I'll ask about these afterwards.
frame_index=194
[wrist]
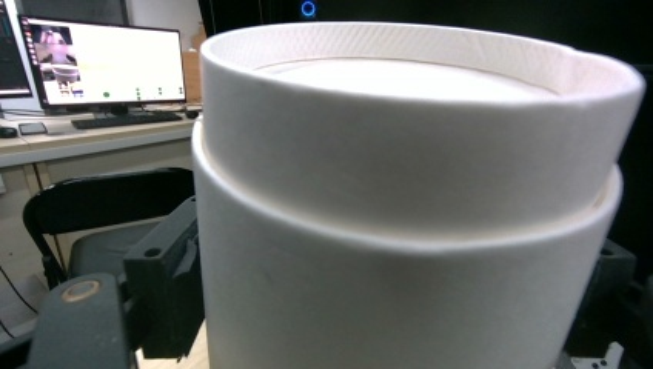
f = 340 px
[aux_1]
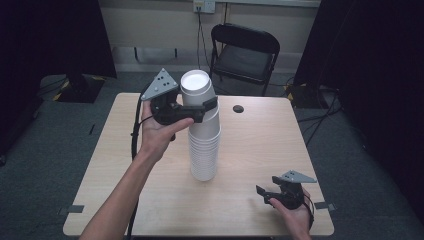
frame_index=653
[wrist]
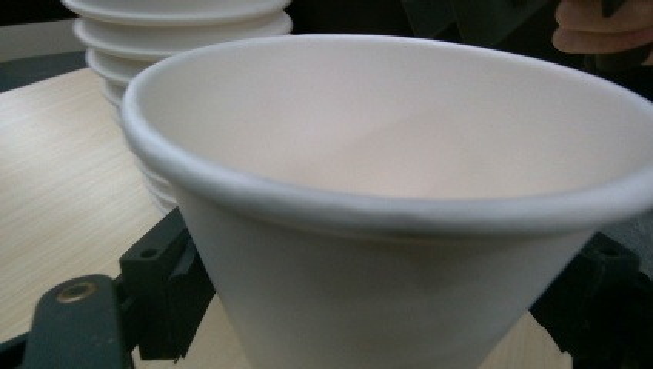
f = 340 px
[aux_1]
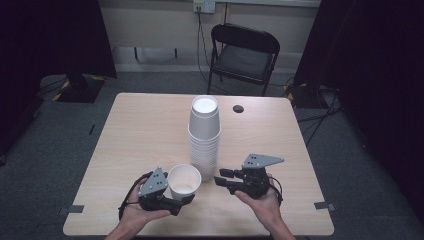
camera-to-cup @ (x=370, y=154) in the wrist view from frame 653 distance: 0.3ft
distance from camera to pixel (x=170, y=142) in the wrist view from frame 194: 5.0ft
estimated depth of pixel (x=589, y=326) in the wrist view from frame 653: 0.2ft
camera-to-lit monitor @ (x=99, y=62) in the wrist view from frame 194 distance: 4.8ft
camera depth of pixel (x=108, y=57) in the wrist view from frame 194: 4.9ft
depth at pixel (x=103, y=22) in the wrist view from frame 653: 0.4ft
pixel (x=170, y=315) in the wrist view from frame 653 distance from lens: 0.2ft
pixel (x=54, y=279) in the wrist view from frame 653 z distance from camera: 0.7ft
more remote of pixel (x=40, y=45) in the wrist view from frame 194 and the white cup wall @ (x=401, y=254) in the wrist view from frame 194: pixel (x=40, y=45) in the wrist view from frame 194
